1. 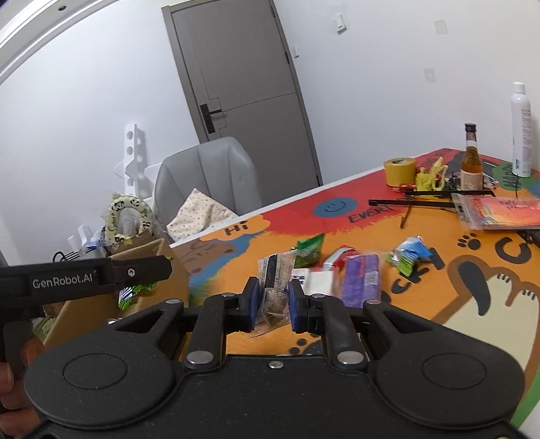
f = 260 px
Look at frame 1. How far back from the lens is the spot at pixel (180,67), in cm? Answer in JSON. {"value_cm": 160.4}
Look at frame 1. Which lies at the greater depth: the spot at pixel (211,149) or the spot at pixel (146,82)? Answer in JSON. {"value": "spot at pixel (146,82)"}
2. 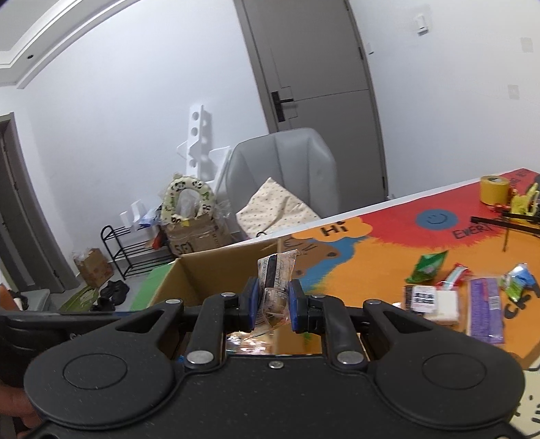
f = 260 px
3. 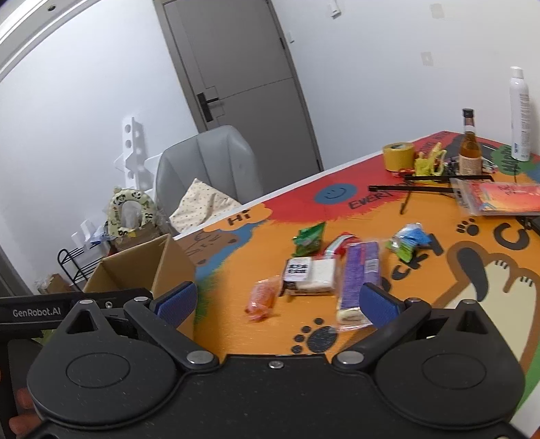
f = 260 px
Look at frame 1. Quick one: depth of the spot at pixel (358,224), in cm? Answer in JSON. {"value_cm": 44.1}
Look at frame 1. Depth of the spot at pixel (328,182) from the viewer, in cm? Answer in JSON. {"value_cm": 205.1}
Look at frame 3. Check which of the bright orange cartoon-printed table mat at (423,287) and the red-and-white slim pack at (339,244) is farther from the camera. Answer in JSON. {"value": "red-and-white slim pack"}
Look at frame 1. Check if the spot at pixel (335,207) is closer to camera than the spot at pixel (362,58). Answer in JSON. {"value": true}
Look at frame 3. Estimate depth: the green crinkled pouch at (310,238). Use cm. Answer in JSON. {"value_cm": 36.4}
